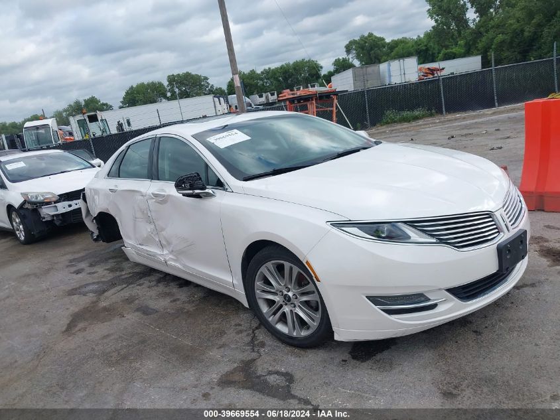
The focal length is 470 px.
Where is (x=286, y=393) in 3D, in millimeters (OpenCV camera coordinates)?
(42, 1116, 2891)

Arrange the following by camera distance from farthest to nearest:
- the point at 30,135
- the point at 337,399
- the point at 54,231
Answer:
the point at 30,135, the point at 54,231, the point at 337,399

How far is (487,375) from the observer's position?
2.76 metres

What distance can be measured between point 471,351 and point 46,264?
591 cm

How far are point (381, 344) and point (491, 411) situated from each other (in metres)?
0.92

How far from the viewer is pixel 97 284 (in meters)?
5.51

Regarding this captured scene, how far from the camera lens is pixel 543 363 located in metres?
2.79

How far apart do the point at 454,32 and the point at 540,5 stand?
31.8 meters

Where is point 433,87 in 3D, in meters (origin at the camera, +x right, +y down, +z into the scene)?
(6.96, -5.53, 21.50)

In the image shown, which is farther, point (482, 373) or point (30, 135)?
point (30, 135)

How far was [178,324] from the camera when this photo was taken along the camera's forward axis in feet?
13.5

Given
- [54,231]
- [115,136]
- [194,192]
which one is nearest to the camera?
[194,192]

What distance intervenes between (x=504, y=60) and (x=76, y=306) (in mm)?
55520

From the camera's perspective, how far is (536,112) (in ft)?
17.8

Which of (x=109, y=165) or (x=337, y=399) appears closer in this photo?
(x=337, y=399)

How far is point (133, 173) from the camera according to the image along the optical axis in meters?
5.00

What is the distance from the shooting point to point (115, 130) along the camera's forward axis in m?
37.5

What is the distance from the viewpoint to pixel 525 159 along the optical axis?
5.64 meters

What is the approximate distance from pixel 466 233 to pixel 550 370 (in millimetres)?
900

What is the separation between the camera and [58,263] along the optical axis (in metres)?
6.77

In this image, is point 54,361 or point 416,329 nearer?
point 416,329

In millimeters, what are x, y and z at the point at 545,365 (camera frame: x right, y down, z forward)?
(1544, 908, 2765)

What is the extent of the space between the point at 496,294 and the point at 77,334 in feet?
11.3
